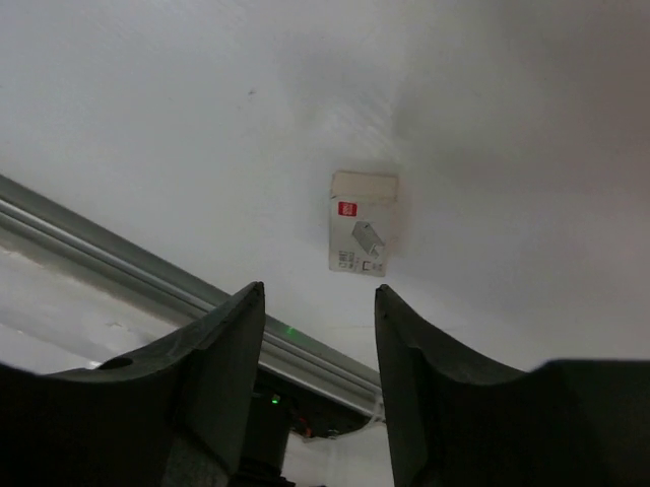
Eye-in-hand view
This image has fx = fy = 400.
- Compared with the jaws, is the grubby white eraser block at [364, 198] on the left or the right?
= right
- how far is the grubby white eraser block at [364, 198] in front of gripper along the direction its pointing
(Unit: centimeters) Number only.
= 4.5
